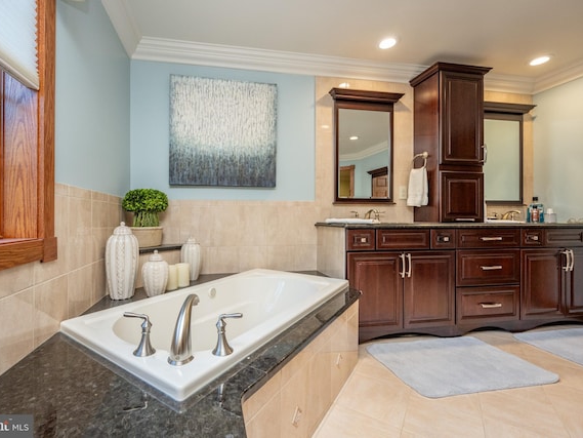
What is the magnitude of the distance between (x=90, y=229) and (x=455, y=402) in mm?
2111

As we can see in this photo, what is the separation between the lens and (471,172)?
2.70 metres

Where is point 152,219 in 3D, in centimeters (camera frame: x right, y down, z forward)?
(-102, 0, 217)

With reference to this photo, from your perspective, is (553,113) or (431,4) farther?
(553,113)

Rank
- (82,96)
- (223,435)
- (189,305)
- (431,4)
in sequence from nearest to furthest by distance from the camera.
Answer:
1. (223,435)
2. (189,305)
3. (82,96)
4. (431,4)

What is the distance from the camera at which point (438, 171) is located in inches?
104

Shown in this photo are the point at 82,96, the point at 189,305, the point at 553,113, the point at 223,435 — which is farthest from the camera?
the point at 553,113

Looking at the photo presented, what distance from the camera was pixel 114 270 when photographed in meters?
1.65

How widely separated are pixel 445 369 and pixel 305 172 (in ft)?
5.93

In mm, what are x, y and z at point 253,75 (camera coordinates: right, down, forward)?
(-334, -1264, 2631)

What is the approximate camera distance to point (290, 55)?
2623 mm

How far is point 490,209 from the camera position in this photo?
3.13 m

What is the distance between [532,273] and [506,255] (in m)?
0.29

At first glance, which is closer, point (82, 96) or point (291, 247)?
point (82, 96)

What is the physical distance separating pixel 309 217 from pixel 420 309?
1.16 m

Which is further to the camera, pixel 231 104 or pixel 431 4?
pixel 231 104

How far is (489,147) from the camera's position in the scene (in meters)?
3.13

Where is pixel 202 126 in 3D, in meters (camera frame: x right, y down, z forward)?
(-0.74, -0.77, 2.49)

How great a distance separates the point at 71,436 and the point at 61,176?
3.45 feet

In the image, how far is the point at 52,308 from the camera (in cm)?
116

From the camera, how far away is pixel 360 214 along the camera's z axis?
2.81 metres

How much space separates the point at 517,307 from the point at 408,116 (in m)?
1.91

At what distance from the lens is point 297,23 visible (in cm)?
219
